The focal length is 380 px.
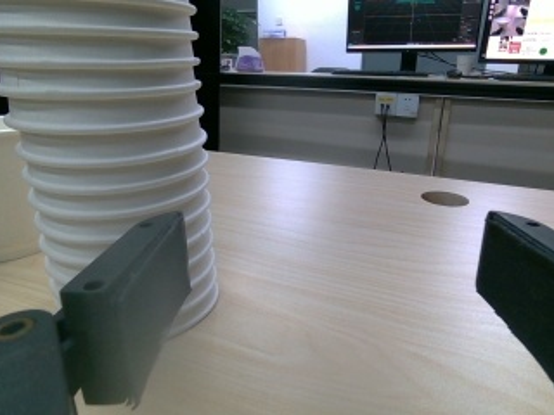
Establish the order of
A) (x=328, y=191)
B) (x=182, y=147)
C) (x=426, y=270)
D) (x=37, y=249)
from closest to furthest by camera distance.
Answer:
1. (x=182, y=147)
2. (x=426, y=270)
3. (x=37, y=249)
4. (x=328, y=191)

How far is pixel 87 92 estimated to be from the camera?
147 millimetres

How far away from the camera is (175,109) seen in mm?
171

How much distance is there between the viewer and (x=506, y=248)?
0.083 meters

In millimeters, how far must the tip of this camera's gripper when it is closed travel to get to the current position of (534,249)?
53

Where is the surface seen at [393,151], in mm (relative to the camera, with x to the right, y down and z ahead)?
(487, -234, 1534)

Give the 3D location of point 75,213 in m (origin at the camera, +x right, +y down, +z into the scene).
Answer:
(-0.086, 0.003, 0.166)

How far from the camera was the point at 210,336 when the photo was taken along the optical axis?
0.657ft

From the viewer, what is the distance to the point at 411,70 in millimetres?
1786

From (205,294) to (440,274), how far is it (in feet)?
0.517

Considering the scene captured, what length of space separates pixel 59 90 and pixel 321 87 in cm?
148.7

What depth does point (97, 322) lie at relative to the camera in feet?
0.220

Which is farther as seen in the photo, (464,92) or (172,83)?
(464,92)

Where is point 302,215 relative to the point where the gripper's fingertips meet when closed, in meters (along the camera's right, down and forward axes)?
(0.008, 0.001, 0.244)

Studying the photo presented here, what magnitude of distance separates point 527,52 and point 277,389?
1.750 m

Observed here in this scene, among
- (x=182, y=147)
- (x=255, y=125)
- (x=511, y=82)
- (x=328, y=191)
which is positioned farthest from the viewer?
(x=255, y=125)

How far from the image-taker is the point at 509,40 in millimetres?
1437

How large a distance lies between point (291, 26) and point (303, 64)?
0.504 m

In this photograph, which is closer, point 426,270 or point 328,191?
point 426,270

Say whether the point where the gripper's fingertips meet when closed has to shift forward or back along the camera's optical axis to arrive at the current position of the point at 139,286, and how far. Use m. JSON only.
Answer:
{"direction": "back", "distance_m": 0.036}

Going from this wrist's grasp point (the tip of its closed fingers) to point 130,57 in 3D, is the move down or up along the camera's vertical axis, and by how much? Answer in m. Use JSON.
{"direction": "up", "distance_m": 0.066}

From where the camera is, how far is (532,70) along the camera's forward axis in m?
1.509

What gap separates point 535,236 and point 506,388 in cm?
12.1

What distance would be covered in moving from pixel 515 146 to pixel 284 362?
1.476 meters

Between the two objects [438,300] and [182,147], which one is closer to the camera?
[182,147]

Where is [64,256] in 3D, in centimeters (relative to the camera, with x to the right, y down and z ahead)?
(-9.7, 2.3, 17.8)

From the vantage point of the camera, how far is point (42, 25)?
0.454 feet
